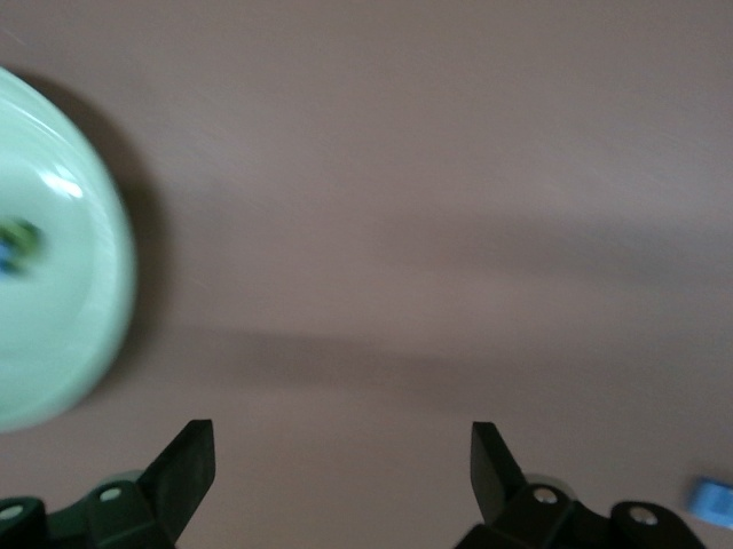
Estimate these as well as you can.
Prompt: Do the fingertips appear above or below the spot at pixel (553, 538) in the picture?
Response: The fingertips appear above the spot at pixel (553, 538) in the picture.

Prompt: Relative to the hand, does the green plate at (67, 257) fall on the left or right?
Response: Left, that's it.

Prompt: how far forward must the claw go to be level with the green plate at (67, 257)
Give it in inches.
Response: The green plate at (67, 257) is 4 inches ahead.

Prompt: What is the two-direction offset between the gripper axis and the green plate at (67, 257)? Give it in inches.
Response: You'd move 6 inches to the left and 3 inches up.

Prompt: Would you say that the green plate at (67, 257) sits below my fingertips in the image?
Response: No.

